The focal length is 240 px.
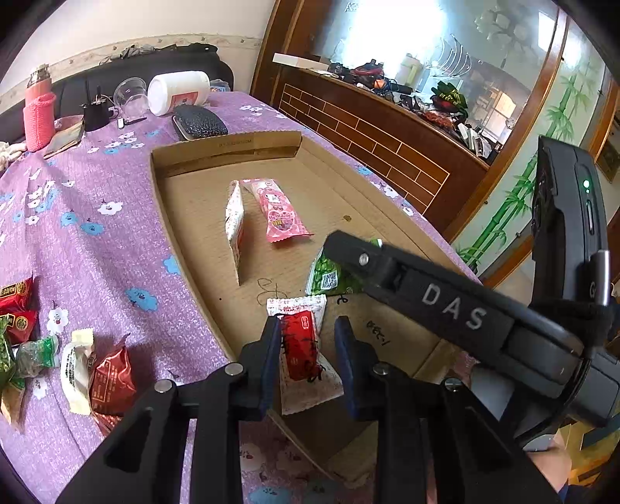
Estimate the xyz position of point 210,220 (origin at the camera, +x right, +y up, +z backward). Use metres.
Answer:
(-0.087, 0.036, -0.196)

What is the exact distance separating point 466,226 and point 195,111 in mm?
994

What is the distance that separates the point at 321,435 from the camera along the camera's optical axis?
4.44 inches

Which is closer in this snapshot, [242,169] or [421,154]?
[242,169]

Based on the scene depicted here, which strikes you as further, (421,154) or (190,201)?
(421,154)

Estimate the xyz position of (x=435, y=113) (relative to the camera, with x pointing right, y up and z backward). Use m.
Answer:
(0.455, 0.528, -0.643)

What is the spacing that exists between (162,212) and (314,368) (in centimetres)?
14.6

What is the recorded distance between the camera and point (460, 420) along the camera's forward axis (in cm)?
4.8

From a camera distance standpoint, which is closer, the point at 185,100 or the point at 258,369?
the point at 258,369

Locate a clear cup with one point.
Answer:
[130, 93]

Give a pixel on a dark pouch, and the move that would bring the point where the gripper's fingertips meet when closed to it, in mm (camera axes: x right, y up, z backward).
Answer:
[200, 122], offset (-145, 221, -127)

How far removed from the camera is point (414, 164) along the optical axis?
0.752 metres

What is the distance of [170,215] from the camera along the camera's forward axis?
7.38 inches

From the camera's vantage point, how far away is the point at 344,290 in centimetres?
17.7

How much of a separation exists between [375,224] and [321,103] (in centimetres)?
93.0

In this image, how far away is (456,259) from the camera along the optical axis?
0.267 meters

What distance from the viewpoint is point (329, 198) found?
0.887ft

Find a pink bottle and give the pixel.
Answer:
[39, 113]

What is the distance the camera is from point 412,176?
30.61 inches

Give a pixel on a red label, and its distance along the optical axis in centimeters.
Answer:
[304, 353], 12.6 centimeters

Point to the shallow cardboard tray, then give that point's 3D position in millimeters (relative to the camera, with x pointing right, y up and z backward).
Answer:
[194,217], at (-102, 39, -194)

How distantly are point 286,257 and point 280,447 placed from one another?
0.140 m
